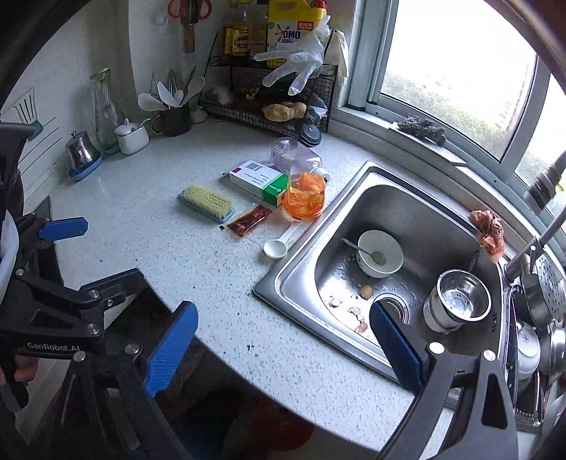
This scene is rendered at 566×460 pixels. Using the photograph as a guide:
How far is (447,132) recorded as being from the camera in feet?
1.294

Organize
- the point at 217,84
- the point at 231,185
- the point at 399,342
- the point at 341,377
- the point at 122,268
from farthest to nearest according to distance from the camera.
the point at 217,84, the point at 231,185, the point at 122,268, the point at 341,377, the point at 399,342

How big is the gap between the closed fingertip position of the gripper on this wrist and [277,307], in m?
0.106

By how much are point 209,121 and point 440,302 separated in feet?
2.459

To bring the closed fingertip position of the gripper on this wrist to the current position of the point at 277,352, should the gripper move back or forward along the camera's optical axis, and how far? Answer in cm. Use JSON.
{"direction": "forward", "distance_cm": 7.1}

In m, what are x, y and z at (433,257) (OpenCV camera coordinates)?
(0.372, 0.042, 0.441)

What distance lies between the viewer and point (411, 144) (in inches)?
16.24

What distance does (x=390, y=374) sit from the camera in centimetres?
18.1

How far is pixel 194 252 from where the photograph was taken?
0.877 ft

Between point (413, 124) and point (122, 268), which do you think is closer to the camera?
point (122, 268)

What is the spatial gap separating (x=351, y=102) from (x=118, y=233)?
62.6cm

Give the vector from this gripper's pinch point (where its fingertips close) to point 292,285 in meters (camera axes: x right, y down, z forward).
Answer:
(0.007, 0.018, 0.122)

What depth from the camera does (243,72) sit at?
497 mm

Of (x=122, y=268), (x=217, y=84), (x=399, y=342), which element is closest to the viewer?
(x=399, y=342)

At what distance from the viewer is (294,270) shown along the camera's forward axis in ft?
0.873

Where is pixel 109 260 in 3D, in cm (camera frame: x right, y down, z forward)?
(-26.7, 3.1, 24.1)

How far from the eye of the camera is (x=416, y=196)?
400 millimetres

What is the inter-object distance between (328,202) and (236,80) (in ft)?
1.768

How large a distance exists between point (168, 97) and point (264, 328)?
0.553 m

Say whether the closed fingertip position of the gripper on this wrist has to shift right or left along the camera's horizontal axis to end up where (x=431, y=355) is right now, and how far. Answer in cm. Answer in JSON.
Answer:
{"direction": "right", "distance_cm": 5.4}

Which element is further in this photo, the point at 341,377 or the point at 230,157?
the point at 230,157

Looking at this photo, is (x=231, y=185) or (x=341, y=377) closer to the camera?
(x=341, y=377)

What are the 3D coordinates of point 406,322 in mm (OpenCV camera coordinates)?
(284, 191, 415)

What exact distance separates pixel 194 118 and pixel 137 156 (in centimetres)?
20.4

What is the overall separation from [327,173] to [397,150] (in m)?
0.263

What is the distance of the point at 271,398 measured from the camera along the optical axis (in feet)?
0.556

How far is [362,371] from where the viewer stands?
18.8 cm
